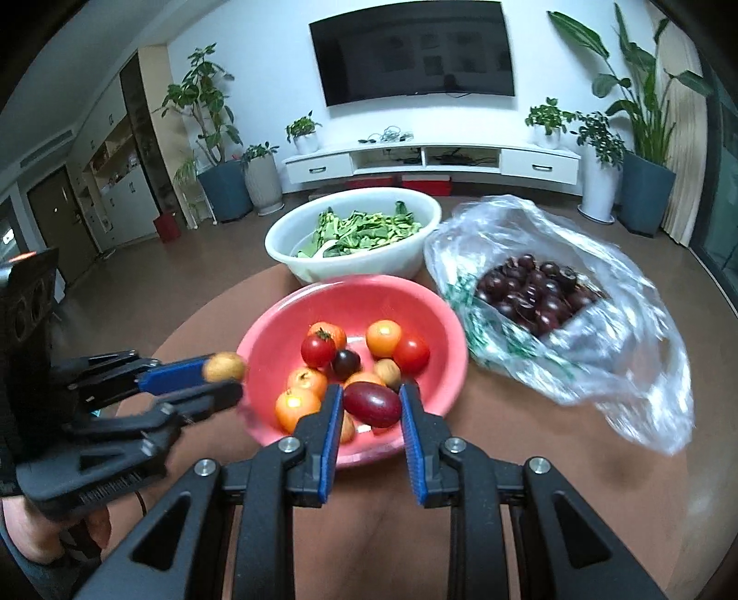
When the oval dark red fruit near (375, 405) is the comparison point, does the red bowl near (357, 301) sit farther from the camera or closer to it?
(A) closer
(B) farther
B
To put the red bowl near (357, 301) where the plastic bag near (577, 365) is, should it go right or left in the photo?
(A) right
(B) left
A
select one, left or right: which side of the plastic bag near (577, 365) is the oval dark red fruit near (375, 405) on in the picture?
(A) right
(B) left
B
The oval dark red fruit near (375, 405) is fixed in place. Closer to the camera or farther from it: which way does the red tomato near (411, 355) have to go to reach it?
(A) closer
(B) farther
A
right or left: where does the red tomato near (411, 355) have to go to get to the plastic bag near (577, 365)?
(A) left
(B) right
B
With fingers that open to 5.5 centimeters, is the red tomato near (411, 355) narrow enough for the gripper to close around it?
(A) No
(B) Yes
B
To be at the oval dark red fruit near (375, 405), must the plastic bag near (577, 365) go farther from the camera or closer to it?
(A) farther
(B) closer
B
